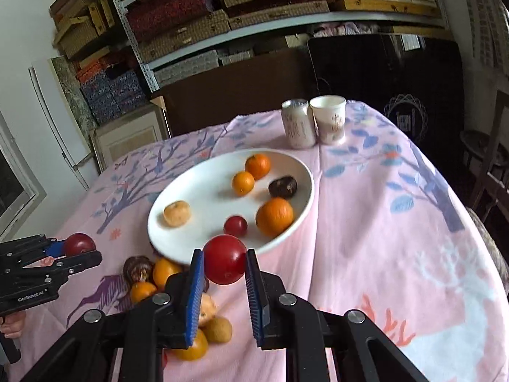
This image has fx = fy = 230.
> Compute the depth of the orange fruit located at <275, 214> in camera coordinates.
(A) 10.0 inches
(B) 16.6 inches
A
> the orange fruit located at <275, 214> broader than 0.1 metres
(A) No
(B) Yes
A
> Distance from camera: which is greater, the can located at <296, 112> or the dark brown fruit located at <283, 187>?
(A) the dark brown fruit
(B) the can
B
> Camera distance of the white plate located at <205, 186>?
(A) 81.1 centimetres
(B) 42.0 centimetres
B
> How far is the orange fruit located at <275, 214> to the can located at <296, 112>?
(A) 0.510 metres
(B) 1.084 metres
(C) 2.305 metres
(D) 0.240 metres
D
